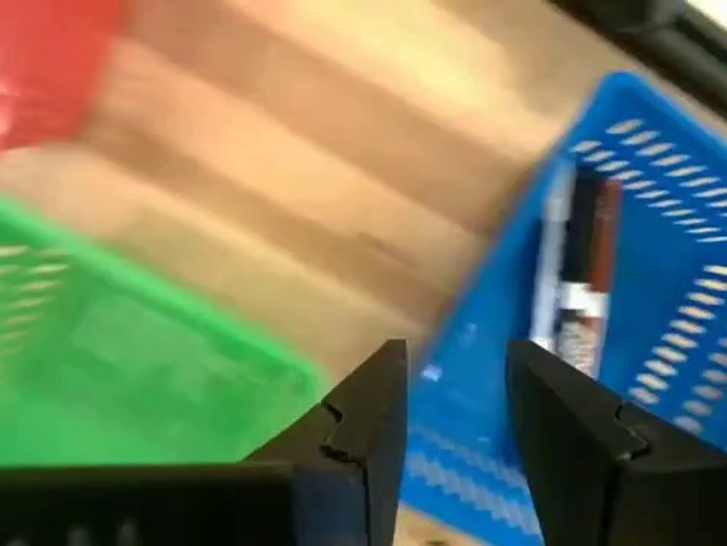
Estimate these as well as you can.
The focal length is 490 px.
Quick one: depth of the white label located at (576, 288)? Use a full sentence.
The range from the camera to the white label located at (576, 288) is 190 millimetres.
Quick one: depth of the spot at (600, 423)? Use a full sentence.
The range from the camera to the spot at (600, 423) is 65 millimetres.
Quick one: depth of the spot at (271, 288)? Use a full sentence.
The range from the camera to the spot at (271, 288) is 200 millimetres.
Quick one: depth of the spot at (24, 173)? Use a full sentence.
The range from the camera to the spot at (24, 173) is 192 millimetres.
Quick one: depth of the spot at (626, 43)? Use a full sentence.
The range from the camera to the spot at (626, 43) is 186 millimetres.
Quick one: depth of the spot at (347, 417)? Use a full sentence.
The range from the camera to the spot at (347, 417) is 71 millimetres.
